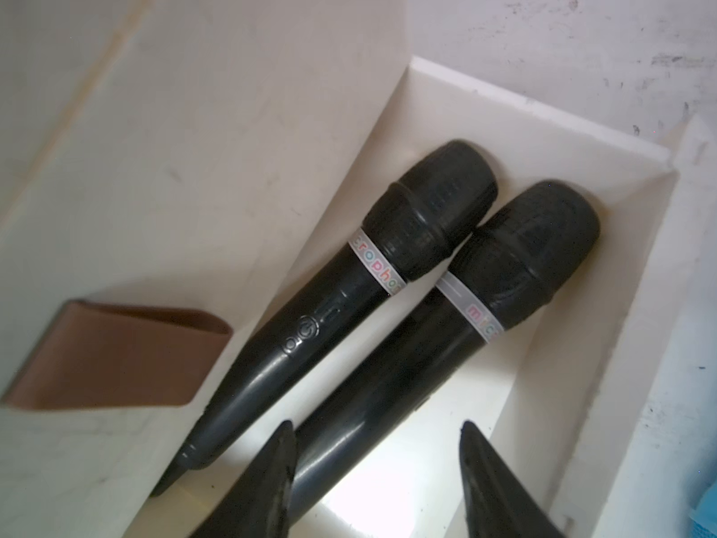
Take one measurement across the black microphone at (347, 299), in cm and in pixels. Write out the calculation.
Real size: about 20.3 cm
Edge pixels: (193, 468), (479, 155)
Size in pixels = sqrt((479 - 193)^2 + (468 - 155)^2) = 424 px
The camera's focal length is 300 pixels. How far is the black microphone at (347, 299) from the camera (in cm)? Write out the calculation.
Depth = focal length * real size / size in pixels = 300 * 20.3 / 424 = 14.4 cm
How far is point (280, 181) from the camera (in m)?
0.093
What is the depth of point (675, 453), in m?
0.209
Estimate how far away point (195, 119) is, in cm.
6.5
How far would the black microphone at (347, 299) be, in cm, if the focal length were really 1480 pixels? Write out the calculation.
Depth = focal length * real size / size in pixels = 1480 * 20.3 / 424 = 70.9 cm
